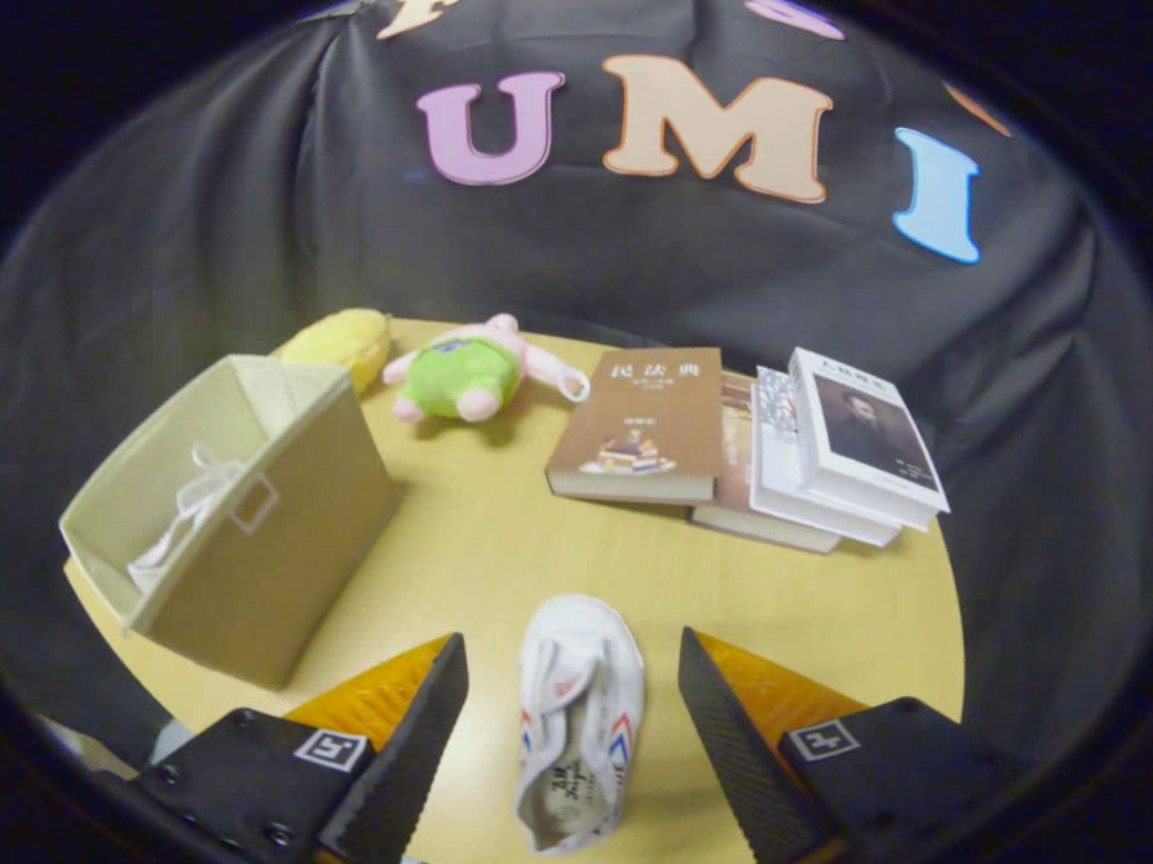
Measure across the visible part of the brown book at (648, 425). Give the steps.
Real size ≈ 16.2 cm
Endpoints: (568, 425), (720, 425)
Apparent size = 720 - 568 = 152 px
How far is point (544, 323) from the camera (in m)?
0.784
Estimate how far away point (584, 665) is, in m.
0.260
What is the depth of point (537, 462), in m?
0.466
